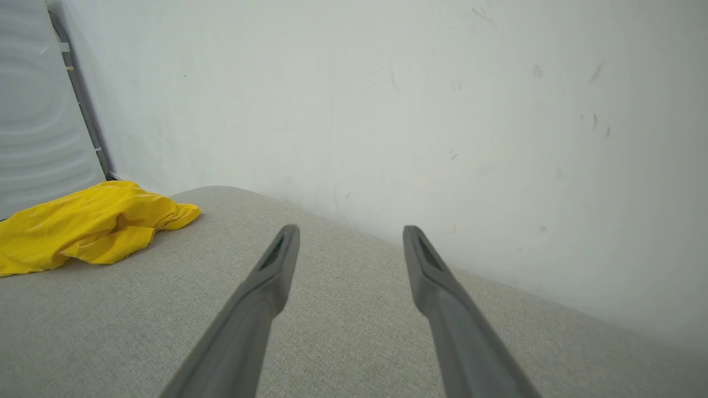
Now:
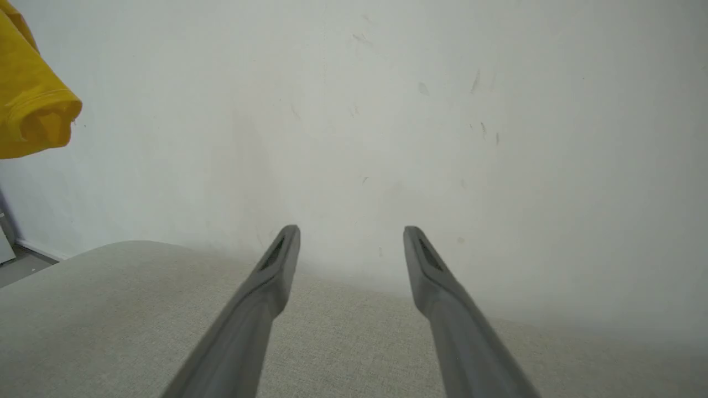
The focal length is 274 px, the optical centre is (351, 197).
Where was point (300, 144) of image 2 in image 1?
[392, 114]
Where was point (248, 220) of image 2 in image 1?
[326, 179]
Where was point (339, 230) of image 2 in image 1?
[415, 200]
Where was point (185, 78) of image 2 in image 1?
[287, 39]
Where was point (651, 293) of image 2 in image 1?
out of view
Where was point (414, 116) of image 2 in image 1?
[520, 99]
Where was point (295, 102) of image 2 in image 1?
[395, 72]
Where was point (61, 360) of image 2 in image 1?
[197, 276]
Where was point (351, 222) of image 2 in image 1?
[429, 195]
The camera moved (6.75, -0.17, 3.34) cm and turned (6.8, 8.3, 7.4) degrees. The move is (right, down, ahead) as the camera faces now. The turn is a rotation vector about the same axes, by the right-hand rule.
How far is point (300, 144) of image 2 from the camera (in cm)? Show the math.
Match in image 1: (392, 114)
Lens distortion: small
With the camera's turn undone = (392, 114) rotated by (-6.8, -8.3, -7.4) degrees = (343, 147)
Disparity in x = 343 - 300 = 43 px
Pixels from centre = 343 - 351 = -8 px
Depth = (focal length * move right - pixels from centre * move ahead) / disparity = (274 * 6.75 - (-8) * 3.34) / 43 = (1849.5 - (-26.72)) / 43 = 1876.22 / 43 = 43.6 cm
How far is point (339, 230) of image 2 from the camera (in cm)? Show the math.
Match in image 1: (415, 200)
Lens distortion: small
With the camera's turn undone = (415, 200) rotated by (-6.8, -8.3, -7.4) degrees = (377, 227)
Disparity in x = 377 - 339 = 38 px
Pixels from centre = 377 - 351 = 26 px
Depth = (focal length * move right - pixels from centre * move ahead) / disparity = (274 * 6.75 - 26 * 3.34) / 38 = (1849.5 - 86.84) / 38 = 1762.66 / 38 = 46.4 cm
